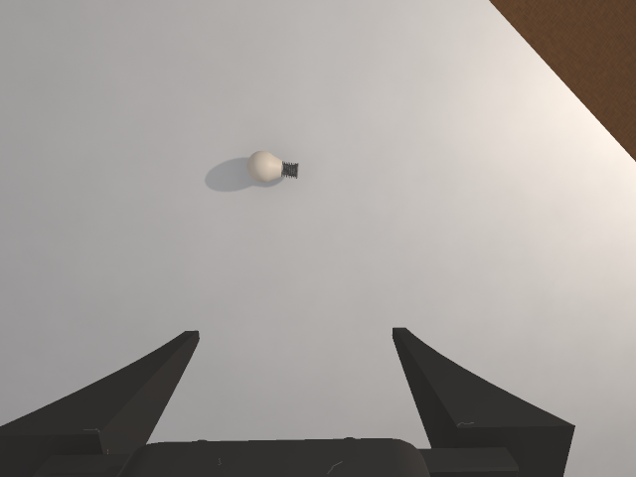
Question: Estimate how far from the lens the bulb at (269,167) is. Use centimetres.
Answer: Maybe 24.1 centimetres.

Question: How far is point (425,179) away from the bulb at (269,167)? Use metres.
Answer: It comes to 0.149 metres.

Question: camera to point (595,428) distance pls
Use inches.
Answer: Approximately 14.6 inches.

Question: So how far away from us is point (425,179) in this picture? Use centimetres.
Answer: That's 28.5 centimetres.

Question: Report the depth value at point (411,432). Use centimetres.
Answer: I'd say 33.6 centimetres.

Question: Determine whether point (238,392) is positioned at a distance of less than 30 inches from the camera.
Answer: yes

